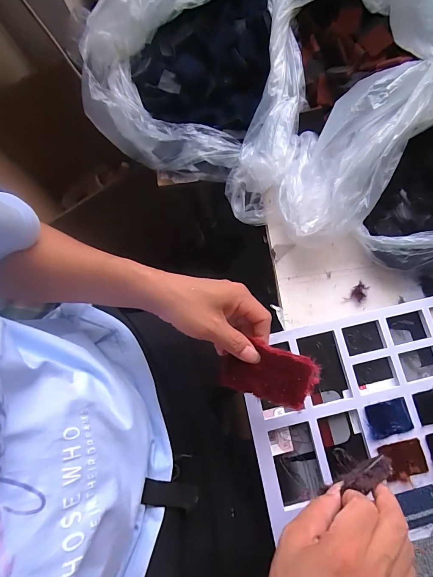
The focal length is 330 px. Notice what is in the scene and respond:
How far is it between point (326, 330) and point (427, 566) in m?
0.289

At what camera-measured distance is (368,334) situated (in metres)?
0.440

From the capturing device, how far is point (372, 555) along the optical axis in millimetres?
238

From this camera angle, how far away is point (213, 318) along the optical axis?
1.124 ft

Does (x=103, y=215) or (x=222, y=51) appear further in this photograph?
(x=103, y=215)

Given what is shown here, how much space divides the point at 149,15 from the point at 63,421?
28.83 inches

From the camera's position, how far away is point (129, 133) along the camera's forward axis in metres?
0.599

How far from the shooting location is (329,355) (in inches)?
17.37

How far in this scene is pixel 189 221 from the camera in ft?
4.018

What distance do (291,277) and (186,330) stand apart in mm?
234

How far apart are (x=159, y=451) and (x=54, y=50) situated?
1.031m

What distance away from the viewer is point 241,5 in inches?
24.51

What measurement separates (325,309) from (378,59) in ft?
1.457

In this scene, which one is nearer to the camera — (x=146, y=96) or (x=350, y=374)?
(x=350, y=374)

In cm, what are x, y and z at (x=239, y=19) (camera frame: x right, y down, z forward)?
(4.8, -52.5, 60.7)

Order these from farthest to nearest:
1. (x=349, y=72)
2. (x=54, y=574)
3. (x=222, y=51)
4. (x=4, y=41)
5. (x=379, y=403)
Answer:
(x=4, y=41)
(x=222, y=51)
(x=349, y=72)
(x=379, y=403)
(x=54, y=574)

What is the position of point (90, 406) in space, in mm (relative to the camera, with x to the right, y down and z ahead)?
(-118, 112, 338)

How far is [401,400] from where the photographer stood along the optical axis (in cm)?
40.6

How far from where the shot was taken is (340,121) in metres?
0.437

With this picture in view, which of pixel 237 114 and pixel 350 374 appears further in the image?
pixel 237 114

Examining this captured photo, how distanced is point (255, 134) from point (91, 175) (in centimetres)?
74.8

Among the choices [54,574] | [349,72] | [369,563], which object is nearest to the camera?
[369,563]

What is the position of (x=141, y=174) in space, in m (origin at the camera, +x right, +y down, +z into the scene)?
(-0.206, -0.330, 0.949)
